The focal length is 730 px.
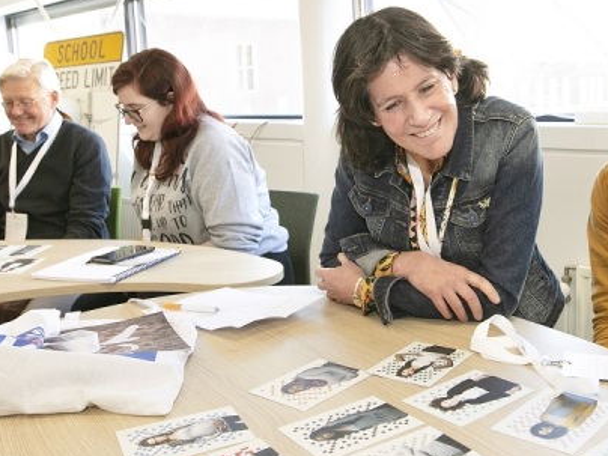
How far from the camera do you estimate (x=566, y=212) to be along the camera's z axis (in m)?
2.82

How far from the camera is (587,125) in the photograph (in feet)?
8.90

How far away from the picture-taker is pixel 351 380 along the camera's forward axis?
4.05ft

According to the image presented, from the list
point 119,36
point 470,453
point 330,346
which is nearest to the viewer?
point 470,453

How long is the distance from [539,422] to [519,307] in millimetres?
632

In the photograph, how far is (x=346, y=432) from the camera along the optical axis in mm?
1049

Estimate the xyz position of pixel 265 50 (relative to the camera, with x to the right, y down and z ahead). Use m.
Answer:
(-0.22, -1.07, 4.44)

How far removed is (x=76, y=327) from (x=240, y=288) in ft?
1.81

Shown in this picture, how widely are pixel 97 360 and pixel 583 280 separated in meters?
1.93

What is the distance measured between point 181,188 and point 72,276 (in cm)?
69

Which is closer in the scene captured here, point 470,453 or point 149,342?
point 470,453

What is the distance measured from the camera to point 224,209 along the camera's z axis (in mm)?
2640

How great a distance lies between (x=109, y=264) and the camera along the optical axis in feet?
7.62

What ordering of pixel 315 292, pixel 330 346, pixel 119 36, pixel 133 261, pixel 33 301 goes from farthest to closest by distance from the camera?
1. pixel 119 36
2. pixel 33 301
3. pixel 133 261
4. pixel 315 292
5. pixel 330 346

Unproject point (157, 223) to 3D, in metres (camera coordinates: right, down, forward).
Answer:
(-0.55, -0.02, 2.90)

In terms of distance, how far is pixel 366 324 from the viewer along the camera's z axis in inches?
59.7

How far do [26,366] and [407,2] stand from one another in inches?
112

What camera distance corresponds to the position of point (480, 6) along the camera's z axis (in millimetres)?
3263

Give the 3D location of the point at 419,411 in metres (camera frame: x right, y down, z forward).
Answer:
(0.18, 0.28, 1.10)

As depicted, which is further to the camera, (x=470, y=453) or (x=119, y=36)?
(x=119, y=36)

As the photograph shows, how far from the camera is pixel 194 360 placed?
1.39m

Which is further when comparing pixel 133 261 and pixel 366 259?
pixel 133 261

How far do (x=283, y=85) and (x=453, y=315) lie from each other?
10.1ft
